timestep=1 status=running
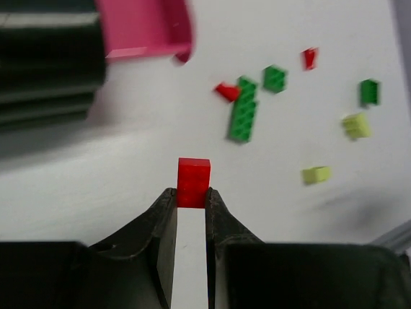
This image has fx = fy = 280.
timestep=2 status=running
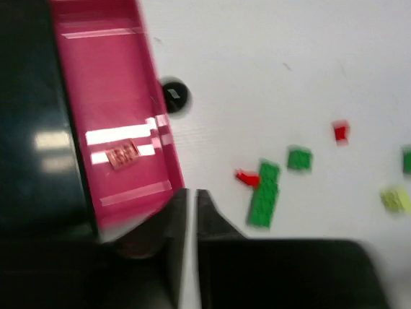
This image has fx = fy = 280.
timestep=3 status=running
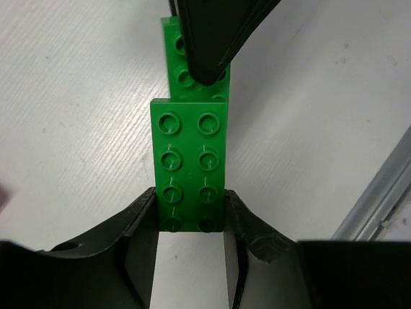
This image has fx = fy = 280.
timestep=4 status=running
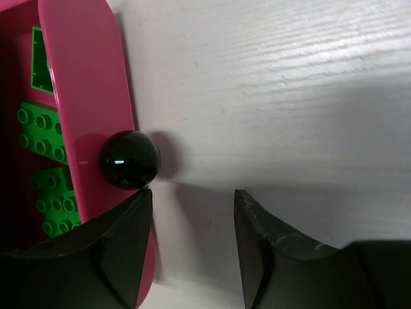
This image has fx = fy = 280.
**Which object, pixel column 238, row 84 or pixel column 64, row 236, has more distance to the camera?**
Pixel column 238, row 84.

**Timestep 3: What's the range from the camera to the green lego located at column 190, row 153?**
Looks like 12.2 centimeters.

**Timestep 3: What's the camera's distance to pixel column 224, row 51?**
The camera is 12.0 centimeters from pixel column 224, row 51.

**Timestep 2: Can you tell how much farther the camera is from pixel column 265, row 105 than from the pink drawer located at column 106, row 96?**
About 20.5 centimeters.

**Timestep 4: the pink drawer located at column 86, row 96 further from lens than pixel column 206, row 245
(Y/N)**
N

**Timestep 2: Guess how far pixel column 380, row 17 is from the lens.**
About 53.8 centimeters from the camera.

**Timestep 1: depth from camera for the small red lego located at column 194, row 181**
That's 13.8 centimeters.

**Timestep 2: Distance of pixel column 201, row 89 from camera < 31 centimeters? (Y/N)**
N

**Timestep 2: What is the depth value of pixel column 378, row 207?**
Estimated at 48.5 centimeters.

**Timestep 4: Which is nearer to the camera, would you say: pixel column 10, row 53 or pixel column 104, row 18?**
I'd say pixel column 104, row 18.

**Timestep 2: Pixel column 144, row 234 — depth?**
8.5 centimeters, roughly.

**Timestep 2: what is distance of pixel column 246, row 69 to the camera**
I'd say 43.4 centimeters.

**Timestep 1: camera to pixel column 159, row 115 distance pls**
36.3 centimeters or so.

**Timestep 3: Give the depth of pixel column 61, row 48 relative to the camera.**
27.6 centimeters or so.

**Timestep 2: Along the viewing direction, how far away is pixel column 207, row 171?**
The depth is 39.6 centimeters.

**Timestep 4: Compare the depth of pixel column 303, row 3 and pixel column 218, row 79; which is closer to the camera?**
pixel column 303, row 3

